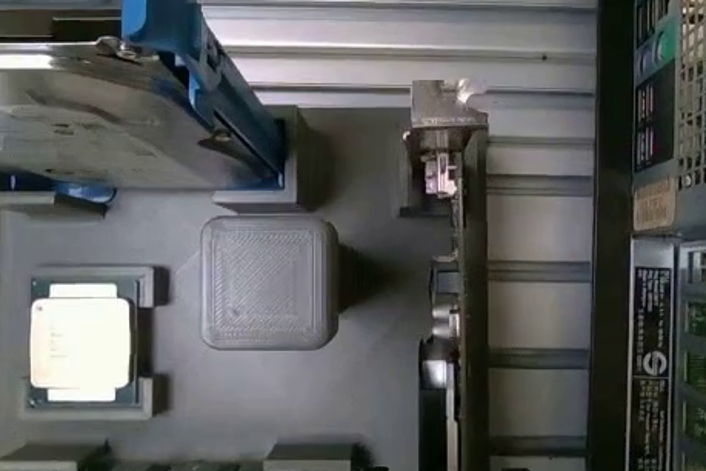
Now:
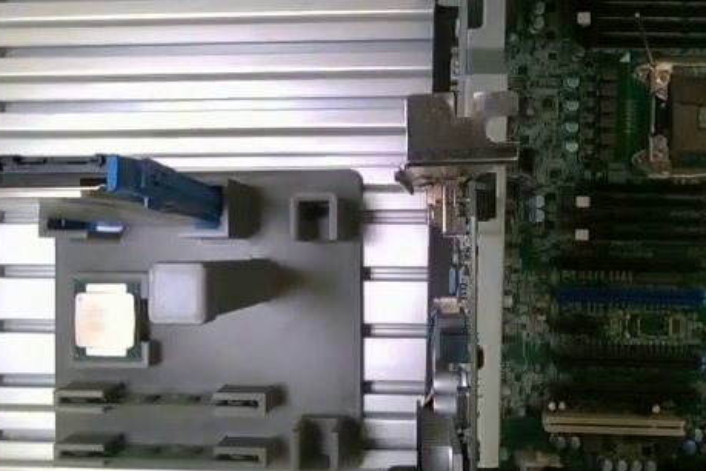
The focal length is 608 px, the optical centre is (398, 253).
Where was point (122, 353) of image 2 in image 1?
[108, 395]
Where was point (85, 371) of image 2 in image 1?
[45, 426]
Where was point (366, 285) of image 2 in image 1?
[492, 289]
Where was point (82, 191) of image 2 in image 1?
[61, 53]
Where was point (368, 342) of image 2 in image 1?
[494, 377]
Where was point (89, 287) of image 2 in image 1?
[56, 288]
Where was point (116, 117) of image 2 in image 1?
hidden
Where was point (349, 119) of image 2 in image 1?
[468, 37]
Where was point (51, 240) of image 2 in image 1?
out of view
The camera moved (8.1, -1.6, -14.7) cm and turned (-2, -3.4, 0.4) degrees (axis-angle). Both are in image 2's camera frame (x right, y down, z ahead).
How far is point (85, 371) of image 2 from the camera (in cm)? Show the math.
Match in image 1: (45, 426)
Lens distortion: small
Corrected for the turn = (45, 426) rotated by (2, 3.4, -0.4) degrees = (96, 400)
Disparity in y = 400 - 371 = 29 px
Pixels from centre = 400 - 253 = 147 px
Depth = (focal length * move down - pixels from centre * move ahead) / disparity = (608 * (-1.6) - 147 * (-14.7)) / 29 = (-972.8 - (-2160.9)) / 29 = 1188.1 / 29 = 41.0 cm
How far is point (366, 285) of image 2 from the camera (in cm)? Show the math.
Match in image 1: (492, 289)
Lens distortion: small
Corrected for the turn = (492, 289) rotated by (2, 3.4, -0.4) degrees = (529, 267)
Disparity in x = 529 - 366 = 163 px
Pixels from centre = 529 - 398 = 131 px
Depth = (focal length * move right - pixels from centre * move ahead) / disparity = (608 * 8.1 - 131 * (-14.7)) / 163 = (4924.8 - (-1925.7)) / 163 = 6850.5 / 163 = 42.0 cm
